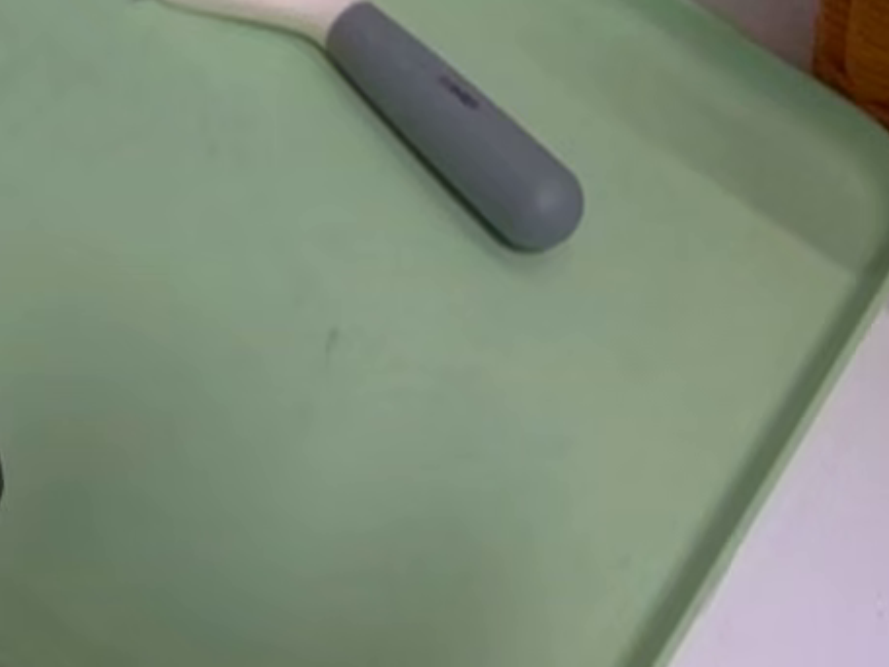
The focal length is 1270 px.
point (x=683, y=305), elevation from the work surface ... 0.0 cm
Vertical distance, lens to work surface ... 27.2 cm
